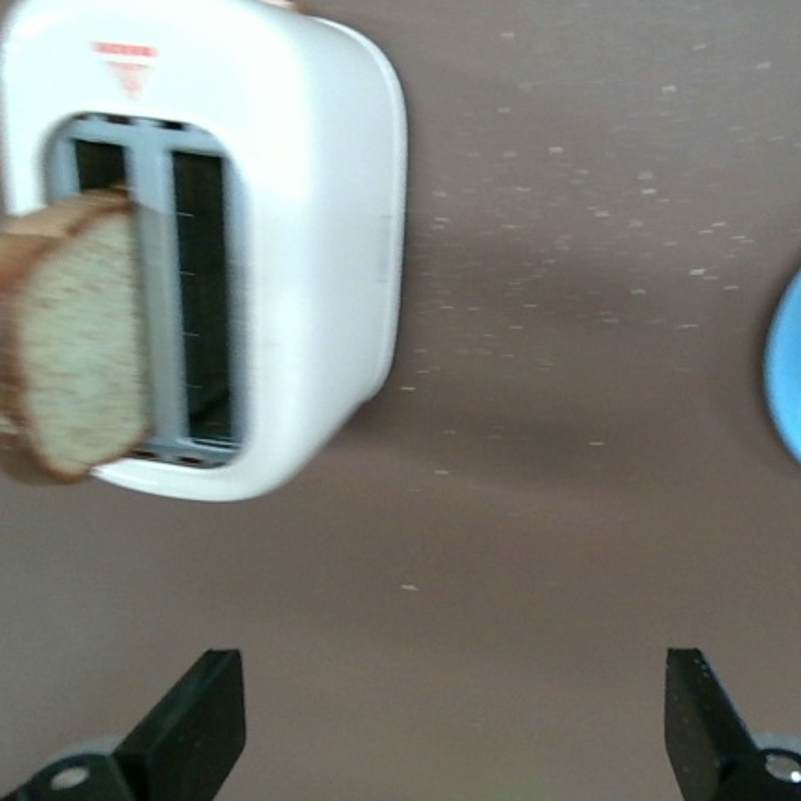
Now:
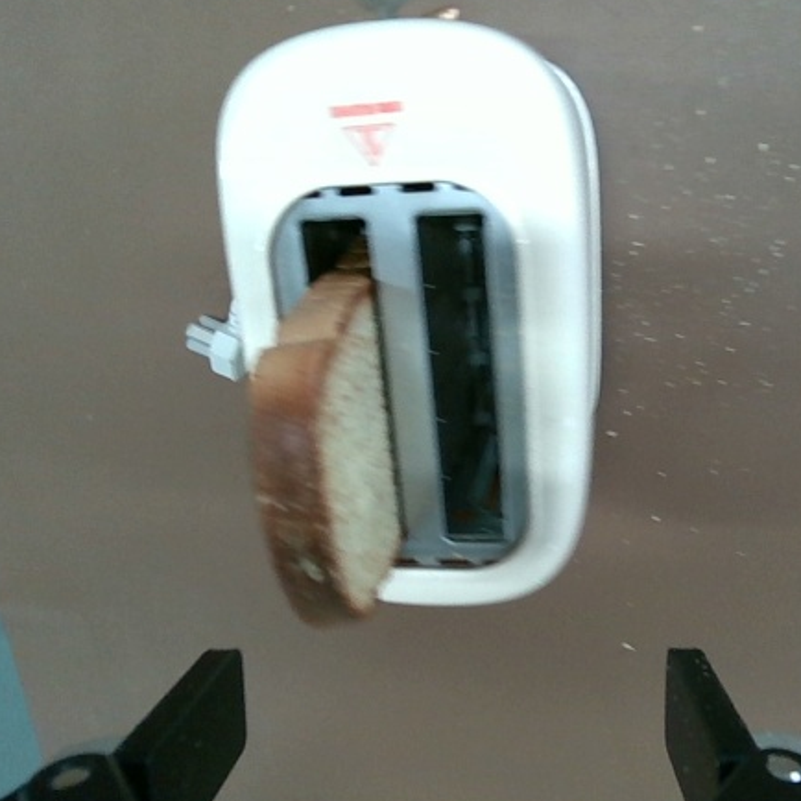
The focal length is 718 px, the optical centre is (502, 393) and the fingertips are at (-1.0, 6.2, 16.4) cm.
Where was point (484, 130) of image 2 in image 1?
[226, 85]
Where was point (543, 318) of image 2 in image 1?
[270, 256]
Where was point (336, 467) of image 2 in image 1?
[42, 344]
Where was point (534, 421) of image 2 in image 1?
[256, 343]
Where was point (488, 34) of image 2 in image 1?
[241, 4]
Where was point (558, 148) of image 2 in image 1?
[298, 113]
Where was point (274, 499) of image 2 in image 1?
out of view
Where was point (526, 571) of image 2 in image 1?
[250, 476]
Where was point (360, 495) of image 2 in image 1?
[80, 377]
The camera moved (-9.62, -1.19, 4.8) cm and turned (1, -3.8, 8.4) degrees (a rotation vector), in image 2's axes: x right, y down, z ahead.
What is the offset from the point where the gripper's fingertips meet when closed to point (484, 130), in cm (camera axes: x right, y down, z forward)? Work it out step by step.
Same point in image 1: (226, 85)
Lens distortion: small
Corrected for the turn = (226, 85) rotated by (-1, 3.8, -8.4) degrees = (241, 146)
Disparity in x = 241 - 484 = -243 px
Pixels from centre = 241 - 502 = -261 px
Depth = (focal length * move right - pixels from centre * move ahead) / disparity = (718 * (-9.62) - (-261) * 4.8) / (-243) = (-6907.16 - (-1252.8)) / (-243) = -5654.36 / (-243) = 23.3 cm
Right of the camera = (x - centre x) * depth / focal length = (484 - 502) * 23.3 / 718 = -0.6 cm
Down from the camera = (y - centre y) * depth / focal length = (130 - 393) * 23.3 / 718 = -8.5 cm
Offset = (right, down, depth) - fingertips = (-0.6, -8.5, 23.3) - (-1.0, 6.2, 16.4) = (0.4, -14.7, 6.9) cm
Between the fingers? no
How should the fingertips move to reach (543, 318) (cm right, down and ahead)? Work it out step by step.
Same point in image 1: (270, 256)
Lens distortion: small
Corrected for the turn = (270, 256) rotated by (-1, 3.8, -8.4) degrees = (306, 303)
Disparity in x = 306 - 543 = -237 px
Pixels from centre = 306 - 502 = -196 px
Depth = (focal length * move right - pixels from centre * move ahead) / disparity = (718 * (-9.62) - (-196) * 4.8) / (-237) = (-6907.16 - (-940.8)) / (-237) = -5966.36 / (-237) = 25.2 cm
Right of the camera = (x - centre x) * depth / focal length = (543 - 502) * 25.2 / 718 = 1.4 cm
Down from the camera = (y - centre y) * depth / focal length = (318 - 393) * 25.2 / 718 = -2.6 cm
Offset = (right, down, depth) - fingertips = (1.4, -2.6, 25.2) - (-1.0, 6.2, 16.4) = (2.4, -8.8, 8.8) cm
Between the fingers? no
